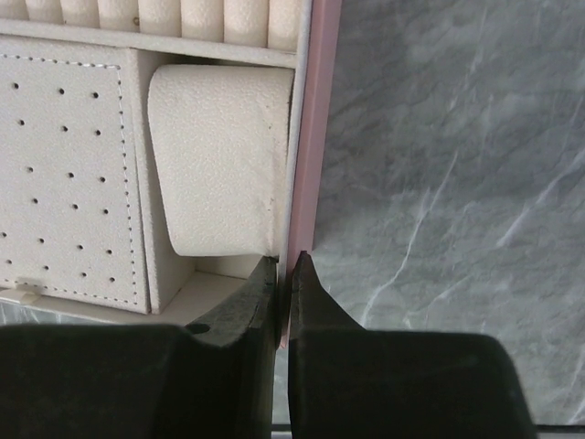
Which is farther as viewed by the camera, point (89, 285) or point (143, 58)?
point (89, 285)

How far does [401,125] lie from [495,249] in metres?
0.085

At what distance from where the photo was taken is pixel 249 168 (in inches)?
5.05

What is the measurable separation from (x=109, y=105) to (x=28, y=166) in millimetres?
47

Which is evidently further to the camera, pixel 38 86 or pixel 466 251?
pixel 466 251

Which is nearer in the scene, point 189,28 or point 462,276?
point 189,28

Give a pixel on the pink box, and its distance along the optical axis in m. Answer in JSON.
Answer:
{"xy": [306, 137], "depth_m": 0.112}

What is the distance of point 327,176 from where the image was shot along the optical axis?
0.623ft

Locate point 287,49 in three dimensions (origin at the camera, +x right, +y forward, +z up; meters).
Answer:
(-0.004, 0.120, 0.056)

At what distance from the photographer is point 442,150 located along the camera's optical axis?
0.176 m

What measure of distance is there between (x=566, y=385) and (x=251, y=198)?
231mm

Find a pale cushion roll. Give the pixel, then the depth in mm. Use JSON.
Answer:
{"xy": [224, 155], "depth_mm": 128}

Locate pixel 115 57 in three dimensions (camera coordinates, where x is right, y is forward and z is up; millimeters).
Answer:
(-64, 123, 55)

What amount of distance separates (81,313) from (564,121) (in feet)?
0.763

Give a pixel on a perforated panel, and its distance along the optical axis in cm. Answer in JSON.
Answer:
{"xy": [64, 174], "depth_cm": 14.1}

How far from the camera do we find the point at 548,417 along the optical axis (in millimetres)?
233

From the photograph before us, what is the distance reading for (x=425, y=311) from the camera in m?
0.215

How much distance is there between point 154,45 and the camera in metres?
0.121

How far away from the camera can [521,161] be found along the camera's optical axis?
17.2 centimetres

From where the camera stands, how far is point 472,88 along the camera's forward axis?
0.162m
